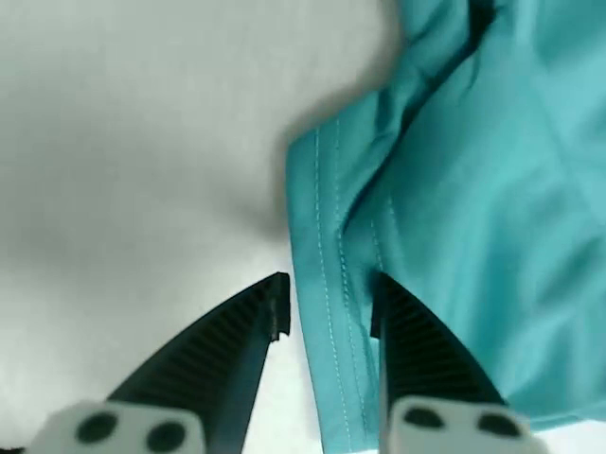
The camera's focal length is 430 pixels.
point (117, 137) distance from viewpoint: 125 mm
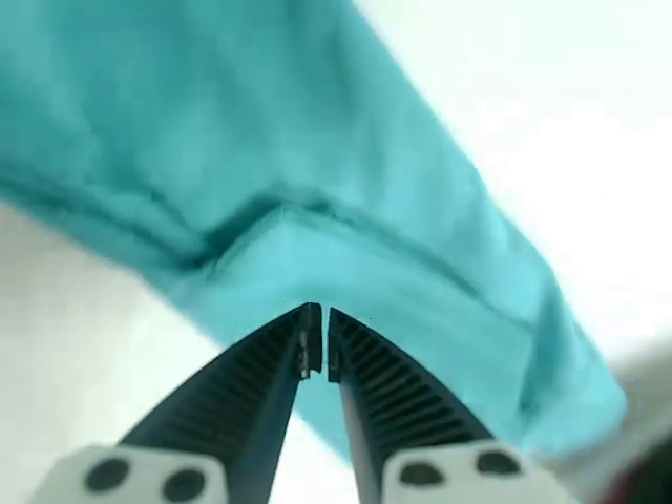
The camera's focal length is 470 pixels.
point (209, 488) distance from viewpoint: 69 mm
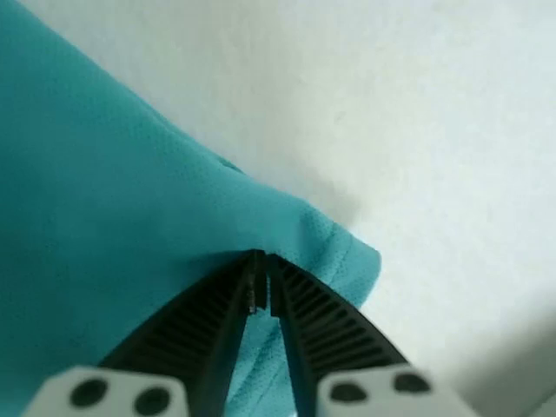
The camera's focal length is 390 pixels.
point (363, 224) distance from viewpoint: 142 mm
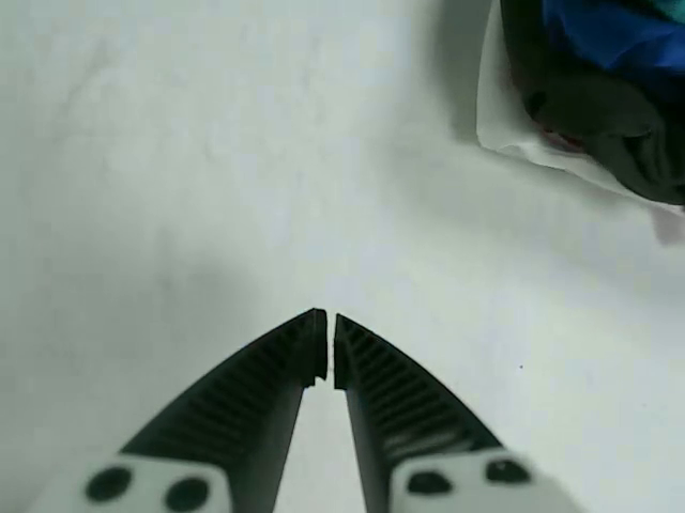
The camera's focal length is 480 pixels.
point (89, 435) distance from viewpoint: 164 mm
